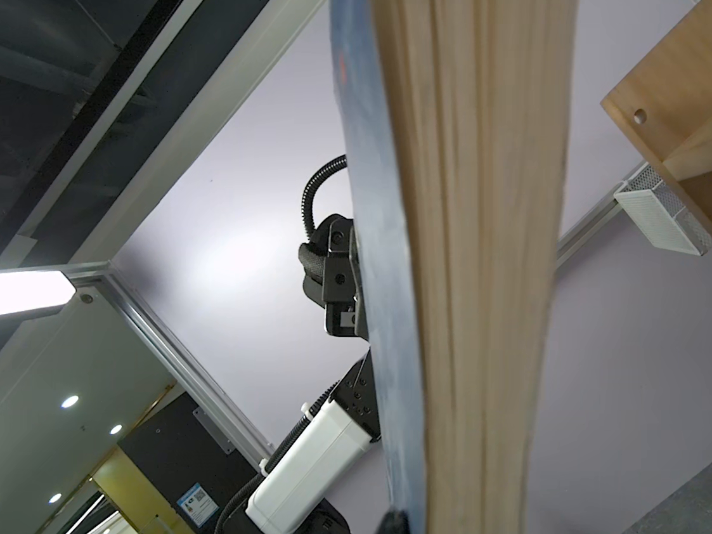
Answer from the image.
In this image, the depth of the spot at pixel (186, 328) is roughly 0.87 m.
A string stretched from the spot at pixel (186, 328) to the spot at pixel (240, 317) would measure 0.11 m.
From the viewpoint of this photo, the spot at pixel (155, 290) is 0.88 m away.
Of the spot at pixel (237, 517) and the spot at pixel (218, 168), nearest the camera position is the spot at pixel (237, 517).
